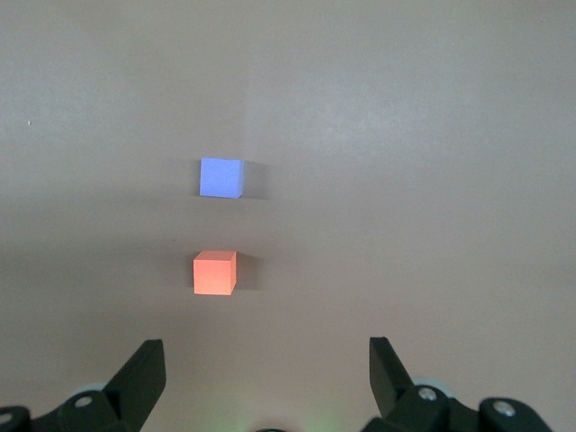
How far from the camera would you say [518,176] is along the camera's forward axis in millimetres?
606

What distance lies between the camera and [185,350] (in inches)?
26.63

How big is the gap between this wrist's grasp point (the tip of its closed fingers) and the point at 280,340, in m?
0.536

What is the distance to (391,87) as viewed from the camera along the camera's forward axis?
582 millimetres

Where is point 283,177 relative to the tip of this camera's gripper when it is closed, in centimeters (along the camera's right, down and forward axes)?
(-0.2, -12.9, 44.9)

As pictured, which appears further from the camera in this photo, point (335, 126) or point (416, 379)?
point (416, 379)

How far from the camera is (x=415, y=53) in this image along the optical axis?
57.2 centimetres

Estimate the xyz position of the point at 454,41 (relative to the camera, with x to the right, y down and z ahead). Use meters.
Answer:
(0.271, -0.289, 0.568)

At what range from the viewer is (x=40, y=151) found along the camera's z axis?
1.998ft

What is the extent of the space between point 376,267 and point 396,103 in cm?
29.0

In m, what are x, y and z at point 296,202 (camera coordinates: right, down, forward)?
(0.011, -0.027, 0.620)

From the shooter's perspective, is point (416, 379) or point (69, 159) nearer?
point (69, 159)

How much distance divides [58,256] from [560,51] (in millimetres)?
946

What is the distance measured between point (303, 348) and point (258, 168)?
0.354m

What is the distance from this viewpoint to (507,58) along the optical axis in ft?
1.874

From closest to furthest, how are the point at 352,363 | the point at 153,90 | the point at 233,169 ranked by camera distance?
1. the point at 233,169
2. the point at 153,90
3. the point at 352,363

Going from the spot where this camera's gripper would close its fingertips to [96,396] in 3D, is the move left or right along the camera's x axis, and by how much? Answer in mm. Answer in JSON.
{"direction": "left", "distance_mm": 49}

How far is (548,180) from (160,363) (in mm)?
697

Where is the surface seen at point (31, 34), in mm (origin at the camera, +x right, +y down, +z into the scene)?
(-429, -303, 574)

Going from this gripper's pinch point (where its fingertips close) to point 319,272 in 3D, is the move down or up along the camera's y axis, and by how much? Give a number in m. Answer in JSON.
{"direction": "down", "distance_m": 0.041}

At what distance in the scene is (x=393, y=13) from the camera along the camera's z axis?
0.561 metres

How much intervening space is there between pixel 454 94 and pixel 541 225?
0.940 feet

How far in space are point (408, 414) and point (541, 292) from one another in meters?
0.706

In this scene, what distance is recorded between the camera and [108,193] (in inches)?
24.47

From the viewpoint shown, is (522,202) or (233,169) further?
(522,202)

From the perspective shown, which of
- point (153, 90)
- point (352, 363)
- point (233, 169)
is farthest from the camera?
point (352, 363)

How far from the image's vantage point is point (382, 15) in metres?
0.562
